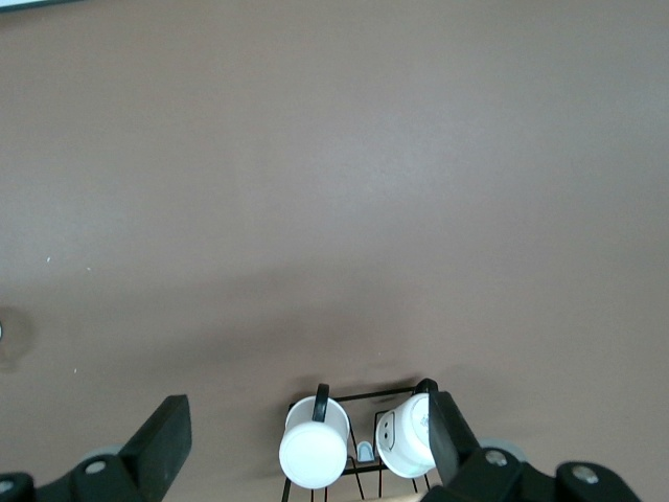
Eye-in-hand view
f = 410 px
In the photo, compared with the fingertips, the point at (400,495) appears lower.
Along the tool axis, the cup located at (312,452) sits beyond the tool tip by 12.5 in.
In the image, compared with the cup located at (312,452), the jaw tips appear higher.
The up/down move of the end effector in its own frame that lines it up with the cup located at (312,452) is 9.0 in down.
